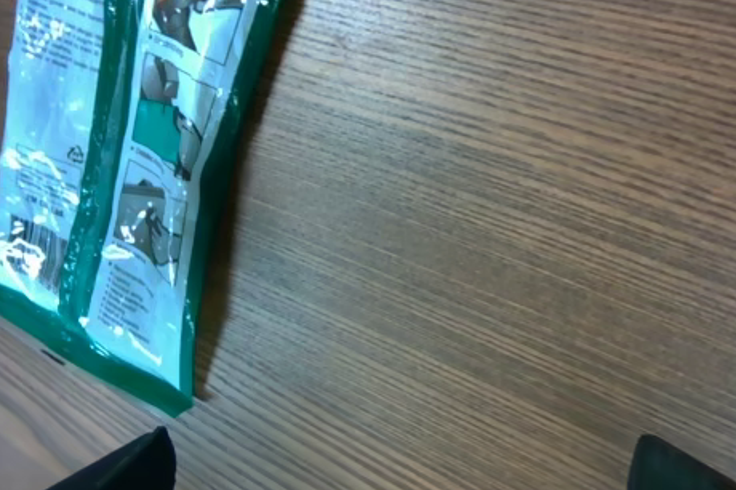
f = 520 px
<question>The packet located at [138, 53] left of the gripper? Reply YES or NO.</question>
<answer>YES</answer>
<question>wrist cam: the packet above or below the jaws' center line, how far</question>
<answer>The gripper's vertical error to the packet, expressed in its own frame, is 64 millimetres up.</answer>
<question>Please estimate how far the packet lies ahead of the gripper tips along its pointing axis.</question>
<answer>In the gripper's forward direction, the gap from the tips to the packet measures 160 millimetres.</answer>
